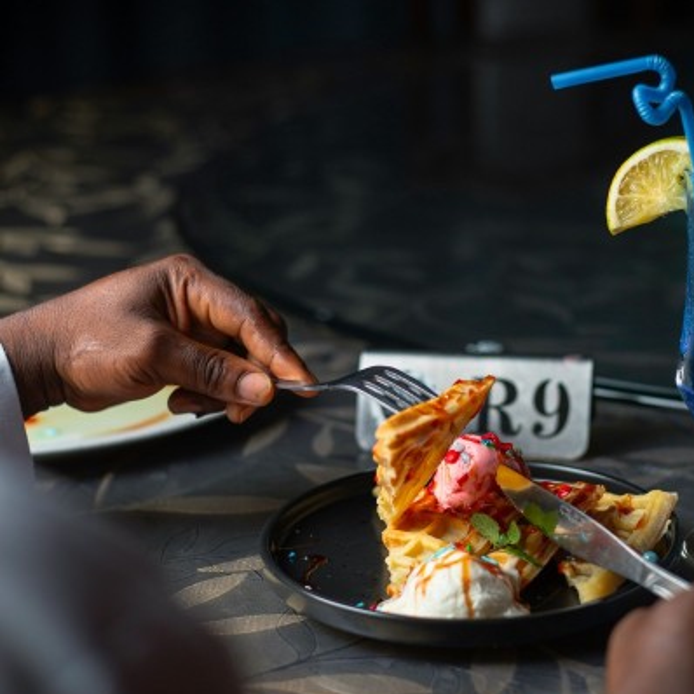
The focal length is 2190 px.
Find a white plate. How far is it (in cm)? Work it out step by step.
Pixel: (105, 426)
Edge pixels: (27, 435), (222, 415)
Apparent span = √((222 − 27)² + (435 − 415)²) = 196 px
Actual span ≈ 12.1 cm
Depth = focal length × actual span / apparent span = 2190 × 12.1 / 196 = 135.2 cm
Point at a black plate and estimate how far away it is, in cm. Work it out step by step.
Pixel: (356, 571)
Edge pixels: (262, 553), (646, 598)
Apparent span = √((646 − 262)² + (598 − 553)²) = 387 px
Actual span ≈ 19.5 cm
Depth = focal length × actual span / apparent span = 2190 × 19.5 / 387 = 110.3 cm
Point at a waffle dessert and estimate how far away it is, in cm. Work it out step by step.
Pixel: (473, 503)
Edge pixels: (375, 461), (651, 548)
Apparent span = √((651 − 375)² + (548 − 461)²) = 289 px
Actual span ≈ 14.2 cm
Depth = focal length × actual span / apparent span = 2190 × 14.2 / 289 = 107.6 cm
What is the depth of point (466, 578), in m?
1.019
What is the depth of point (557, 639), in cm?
104.4
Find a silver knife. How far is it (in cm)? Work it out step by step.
Pixel: (588, 536)
Edge pixels: (497, 475), (679, 593)
Apparent span = √((679 − 497)² + (593 − 475)²) = 217 px
Actual span ≈ 10.3 cm
Depth = focal length × actual span / apparent span = 2190 × 10.3 / 217 = 103.9 cm
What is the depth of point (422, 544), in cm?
106.8
